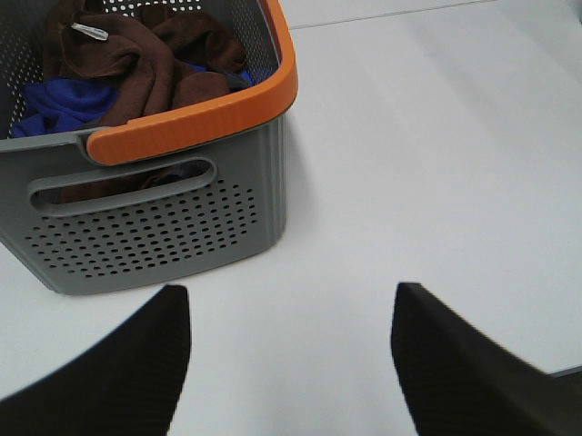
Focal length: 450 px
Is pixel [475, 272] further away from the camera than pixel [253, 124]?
yes
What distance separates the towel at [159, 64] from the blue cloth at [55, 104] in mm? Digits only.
111
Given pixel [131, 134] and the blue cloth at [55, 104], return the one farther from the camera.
blue cloth at [55, 104]
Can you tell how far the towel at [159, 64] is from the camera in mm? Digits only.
448
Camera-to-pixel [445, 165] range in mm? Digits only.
510
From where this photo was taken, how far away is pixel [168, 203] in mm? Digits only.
325
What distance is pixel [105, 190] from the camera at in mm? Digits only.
335
